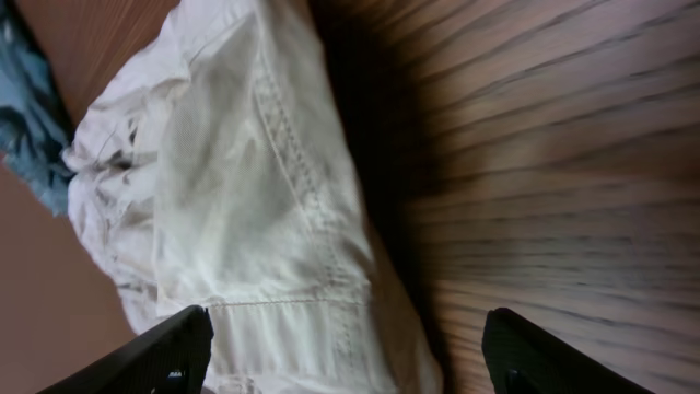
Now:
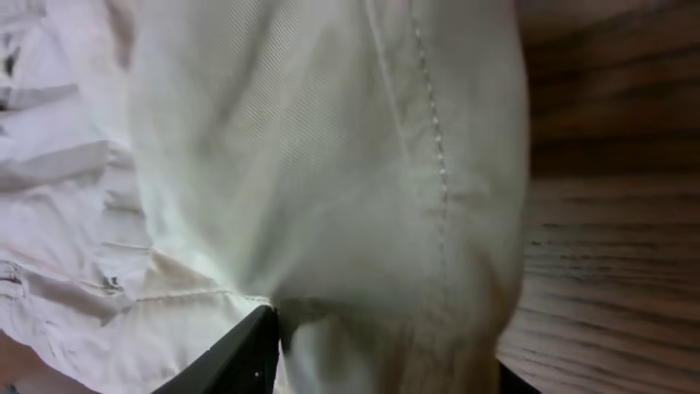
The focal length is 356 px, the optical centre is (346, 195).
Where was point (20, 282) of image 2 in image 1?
[141, 291]
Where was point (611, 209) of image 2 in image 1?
[518, 226]
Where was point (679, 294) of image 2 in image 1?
[582, 295]
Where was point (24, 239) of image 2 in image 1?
[141, 257]
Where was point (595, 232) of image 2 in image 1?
[512, 245]
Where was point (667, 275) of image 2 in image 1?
[569, 278]
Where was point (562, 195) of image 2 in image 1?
[483, 216]
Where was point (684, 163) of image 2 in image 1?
[556, 189]
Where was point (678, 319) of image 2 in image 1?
[586, 316]
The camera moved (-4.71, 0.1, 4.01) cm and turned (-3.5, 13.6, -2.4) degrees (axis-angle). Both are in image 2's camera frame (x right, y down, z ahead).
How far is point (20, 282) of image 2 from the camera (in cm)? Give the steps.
Match in image 1: (141, 291)
Lens distortion: small
Corrected for the turn = (141, 291) rotated by (3.5, -13.6, 2.4) degrees = (8, 272)
Parallax in x = 8 − 20 = -12 px
Pixels from centre = 8 − 346 = -338 px
Depth = (focal length × move right − pixels from centre × move ahead) / parallax = (356 × (-4.71) − (-338) × 4.01) / (-12) = (-1676.76 − (-1355.38)) / (-12) = -321.38 / (-12) = 26.8 cm
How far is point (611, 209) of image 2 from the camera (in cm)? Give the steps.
Match in image 1: (518, 226)
Lens distortion: small
Corrected for the turn = (518, 226) rotated by (3.5, -13.6, 2.4) degrees = (422, 207)
Parallax in x = 422 − 611 = -189 px
Pixels from centre = 422 − 346 = 76 px
Depth = (focal length × move right − pixels from centre × move ahead) / parallax = (356 × (-4.71) − 76 × 4.01) / (-189) = (-1676.76 − 304.76) / (-189) = -1981.52 / (-189) = 10.5 cm
